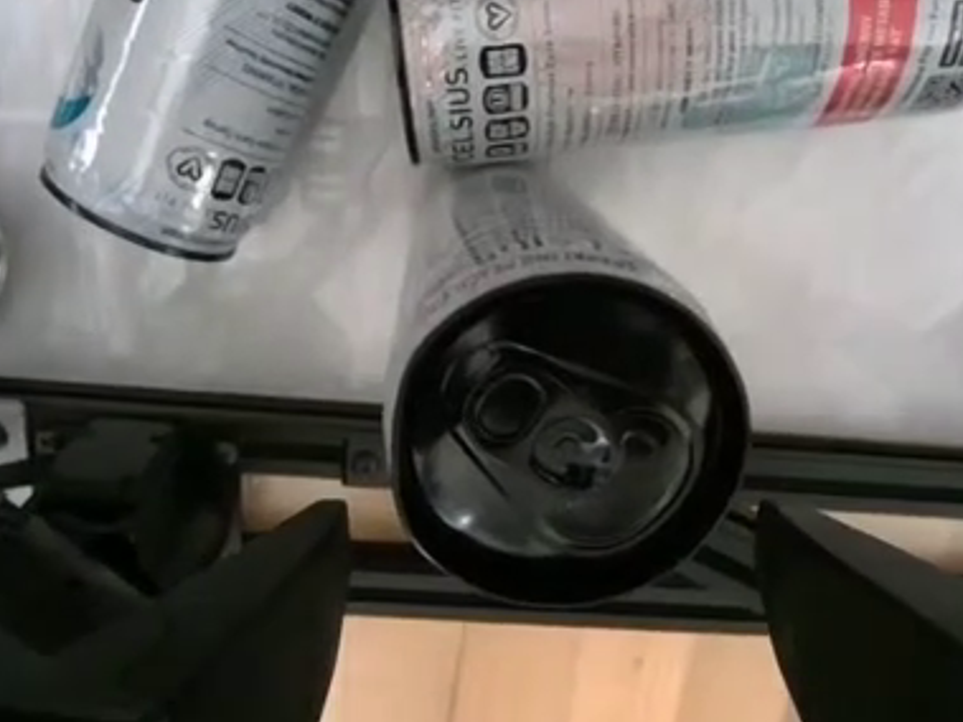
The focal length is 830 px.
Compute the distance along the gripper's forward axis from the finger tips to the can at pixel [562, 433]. 1.8 centimeters
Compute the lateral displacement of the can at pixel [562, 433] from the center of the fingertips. Right: 0.4 centimeters
